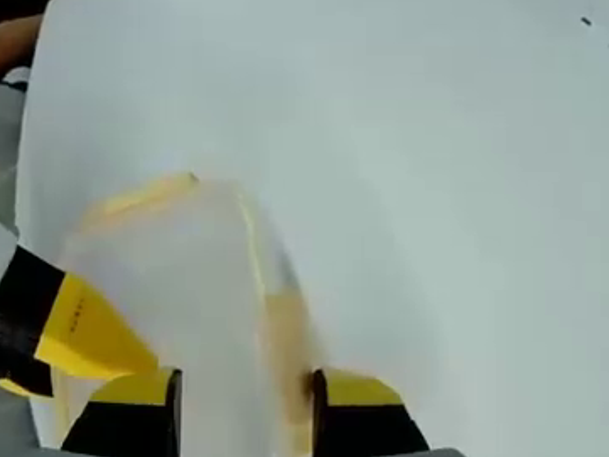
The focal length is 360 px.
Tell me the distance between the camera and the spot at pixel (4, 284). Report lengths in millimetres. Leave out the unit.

69

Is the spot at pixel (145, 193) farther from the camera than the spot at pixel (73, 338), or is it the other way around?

spot at pixel (145, 193)

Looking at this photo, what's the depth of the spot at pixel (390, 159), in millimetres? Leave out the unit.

212

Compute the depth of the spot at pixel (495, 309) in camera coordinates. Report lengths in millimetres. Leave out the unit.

176

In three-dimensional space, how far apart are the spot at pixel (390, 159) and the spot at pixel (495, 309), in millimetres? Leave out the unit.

108

